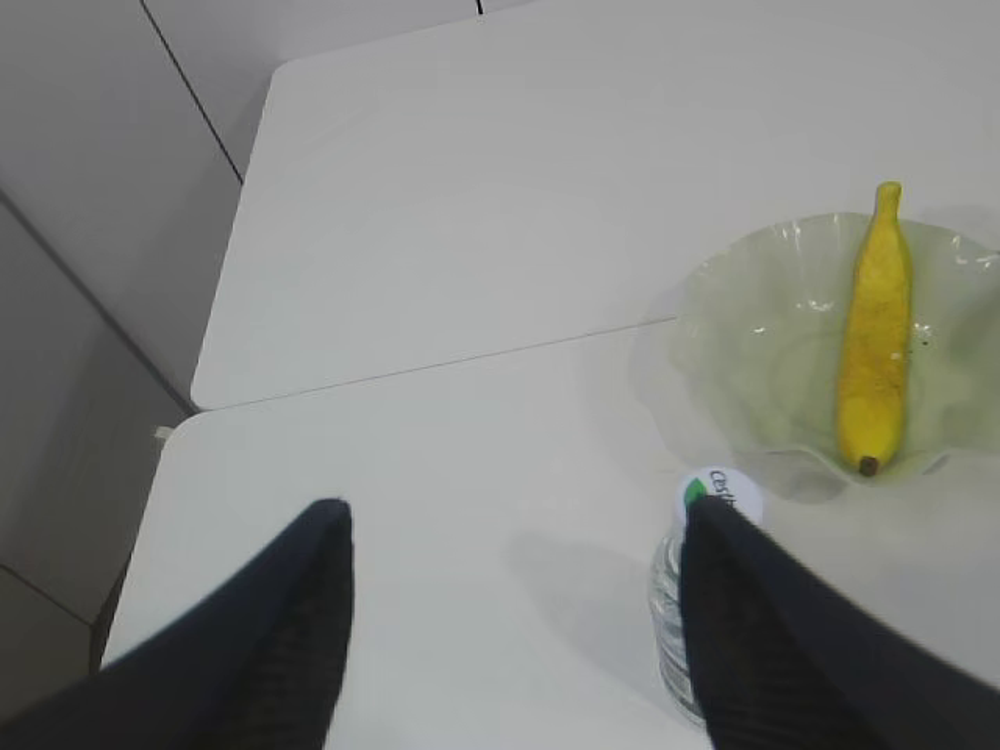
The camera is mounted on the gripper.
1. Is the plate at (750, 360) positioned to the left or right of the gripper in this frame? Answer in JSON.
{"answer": "right"}
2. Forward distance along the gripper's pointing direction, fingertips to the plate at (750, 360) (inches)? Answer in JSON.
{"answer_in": 15.2}
